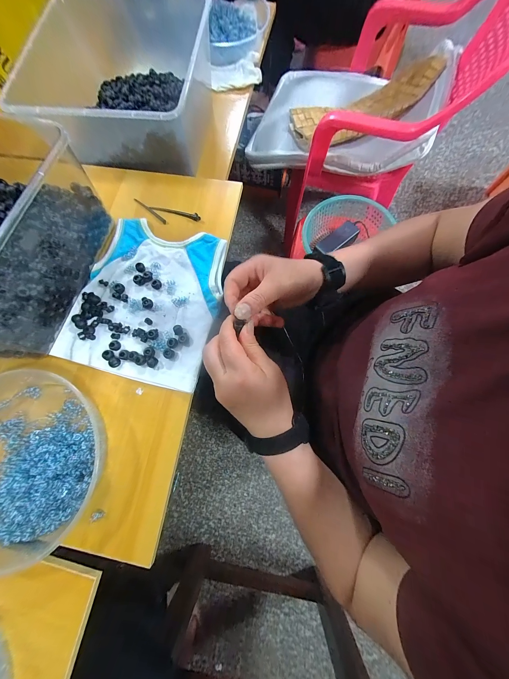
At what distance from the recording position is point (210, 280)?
36.9 cm

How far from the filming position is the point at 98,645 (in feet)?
1.20

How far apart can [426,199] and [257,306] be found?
115.8 centimetres

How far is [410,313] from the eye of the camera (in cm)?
23.9

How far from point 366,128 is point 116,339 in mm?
658

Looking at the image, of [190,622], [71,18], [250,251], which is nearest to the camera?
[71,18]

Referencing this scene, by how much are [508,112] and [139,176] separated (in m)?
1.60

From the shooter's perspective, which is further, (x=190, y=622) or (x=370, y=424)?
(x=190, y=622)

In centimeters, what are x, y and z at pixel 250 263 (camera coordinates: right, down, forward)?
(-0.4, -9.3, 28.5)

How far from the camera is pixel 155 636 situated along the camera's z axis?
411mm

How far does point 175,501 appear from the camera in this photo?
0.76m

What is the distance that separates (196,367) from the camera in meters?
0.35

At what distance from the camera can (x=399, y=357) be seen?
0.756 feet

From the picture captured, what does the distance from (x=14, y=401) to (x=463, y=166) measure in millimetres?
1630

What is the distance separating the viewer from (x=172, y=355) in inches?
13.86

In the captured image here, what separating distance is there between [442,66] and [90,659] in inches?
52.45

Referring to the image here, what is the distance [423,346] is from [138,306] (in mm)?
379

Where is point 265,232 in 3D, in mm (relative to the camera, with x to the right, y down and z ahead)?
(45, -457, 992)

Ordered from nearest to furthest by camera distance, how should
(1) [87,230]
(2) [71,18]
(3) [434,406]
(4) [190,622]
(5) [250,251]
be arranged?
(3) [434,406] < (1) [87,230] < (2) [71,18] < (4) [190,622] < (5) [250,251]

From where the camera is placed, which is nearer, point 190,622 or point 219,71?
point 219,71

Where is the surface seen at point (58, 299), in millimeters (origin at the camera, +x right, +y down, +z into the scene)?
(-285, -58, 340)

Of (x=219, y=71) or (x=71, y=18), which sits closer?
(x=71, y=18)

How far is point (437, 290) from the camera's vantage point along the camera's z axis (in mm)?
235
